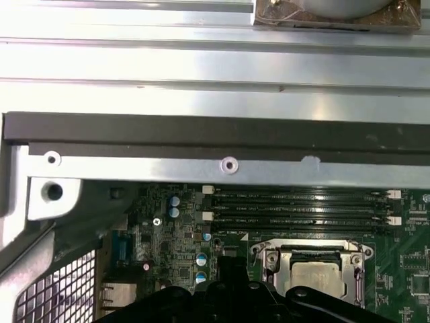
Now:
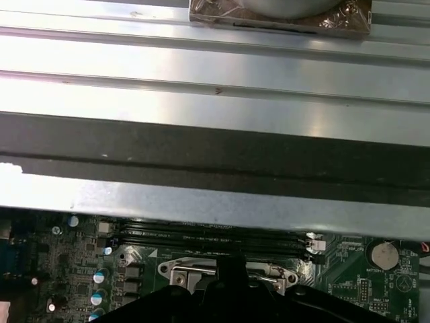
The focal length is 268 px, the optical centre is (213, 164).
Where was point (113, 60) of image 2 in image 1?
[185, 64]
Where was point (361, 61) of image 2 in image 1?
[411, 54]
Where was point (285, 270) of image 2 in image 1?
[362, 245]
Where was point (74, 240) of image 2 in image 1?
[173, 230]
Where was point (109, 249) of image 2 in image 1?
[208, 235]
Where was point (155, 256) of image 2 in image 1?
[246, 239]
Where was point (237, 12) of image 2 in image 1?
[299, 15]
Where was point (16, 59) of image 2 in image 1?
[96, 68]
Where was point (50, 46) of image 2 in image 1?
[126, 54]
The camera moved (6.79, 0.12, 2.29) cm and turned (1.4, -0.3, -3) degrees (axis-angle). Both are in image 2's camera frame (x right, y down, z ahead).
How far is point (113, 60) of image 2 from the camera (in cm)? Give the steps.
In image 1: (185, 64)
Lens distortion: small
Without the rotation = (185, 64) rotated by (-1.4, 0.3, 3) degrees = (192, 70)
Shift in x = 192 − 113 = 79 px
Pixels from centre = 192 − 213 = -21 px
Depth = (focal length × move right − pixels from centre × move ahead) / shift = (268 × 6.79 − (-21) × 2.29) / 79 = (1819.72 − (-48.09)) / 79 = 1867.81 / 79 = 23.6 cm
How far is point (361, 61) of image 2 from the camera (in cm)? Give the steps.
In image 1: (411, 54)
Lens distortion: small
Without the rotation = (411, 54) rotated by (-1.4, 0.3, 3) degrees = (417, 72)
Shift in x = 417 − 361 = 56 px
Pixels from centre = 417 − 213 = 204 px
Depth = (focal length × move right − pixels from centre × move ahead) / shift = (268 × 6.79 − 204 × 2.29) / 56 = (1819.72 − 467.16) / 56 = 1352.56 / 56 = 24.2 cm
